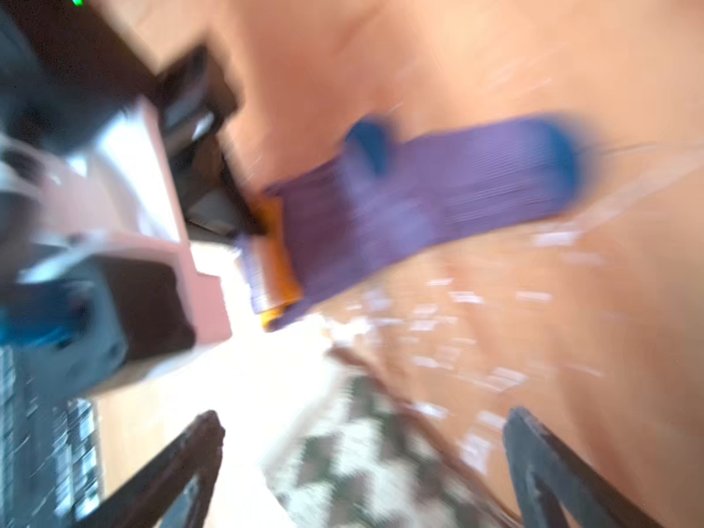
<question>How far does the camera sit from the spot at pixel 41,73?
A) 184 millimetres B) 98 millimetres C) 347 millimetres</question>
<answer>B)</answer>
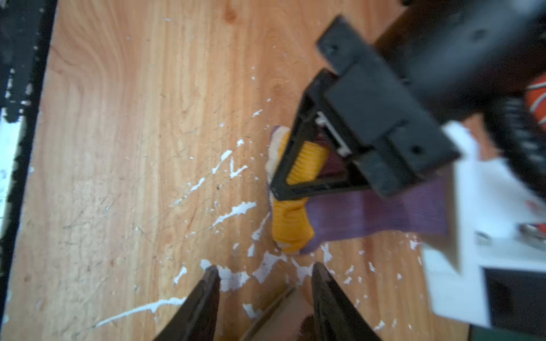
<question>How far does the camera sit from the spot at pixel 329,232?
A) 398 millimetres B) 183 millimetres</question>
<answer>B)</answer>
